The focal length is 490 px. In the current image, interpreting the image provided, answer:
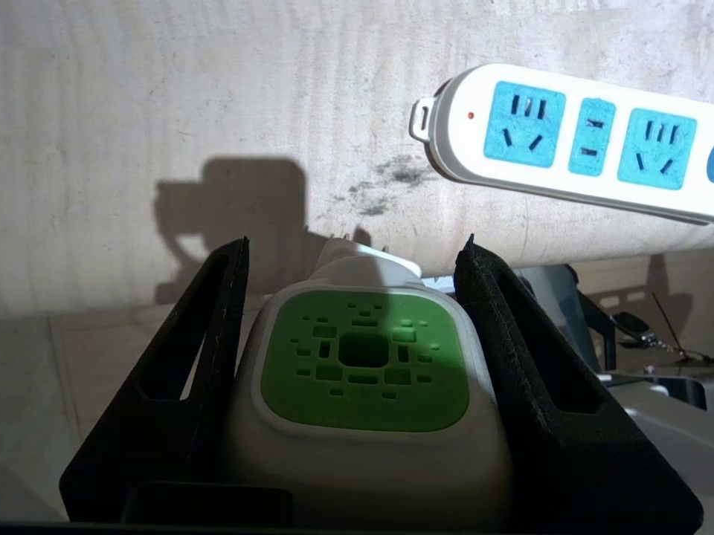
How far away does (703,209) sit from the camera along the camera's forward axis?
0.24 meters

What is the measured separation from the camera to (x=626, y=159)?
9.22 inches

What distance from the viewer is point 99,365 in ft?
3.24

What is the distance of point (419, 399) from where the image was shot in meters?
0.08

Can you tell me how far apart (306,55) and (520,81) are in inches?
3.89

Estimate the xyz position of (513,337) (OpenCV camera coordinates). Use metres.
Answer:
(0.029, 0.013, 0.095)

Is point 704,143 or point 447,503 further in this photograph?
point 704,143

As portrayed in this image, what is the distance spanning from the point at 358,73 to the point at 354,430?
202 mm

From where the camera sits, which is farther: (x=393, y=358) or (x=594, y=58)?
(x=594, y=58)

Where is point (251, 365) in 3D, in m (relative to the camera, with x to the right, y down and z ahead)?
(-0.019, 0.018, 0.086)

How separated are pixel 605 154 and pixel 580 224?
0.05 meters

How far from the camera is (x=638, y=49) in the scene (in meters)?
0.26

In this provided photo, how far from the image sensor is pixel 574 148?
230mm

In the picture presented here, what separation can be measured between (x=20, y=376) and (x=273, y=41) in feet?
3.47

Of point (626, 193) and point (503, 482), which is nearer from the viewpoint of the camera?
point (503, 482)

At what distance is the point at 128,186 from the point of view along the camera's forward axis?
0.23 m

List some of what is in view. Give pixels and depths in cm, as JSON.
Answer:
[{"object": "strip", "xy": [593, 141], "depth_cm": 23.1}]

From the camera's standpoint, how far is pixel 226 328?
3.67 inches
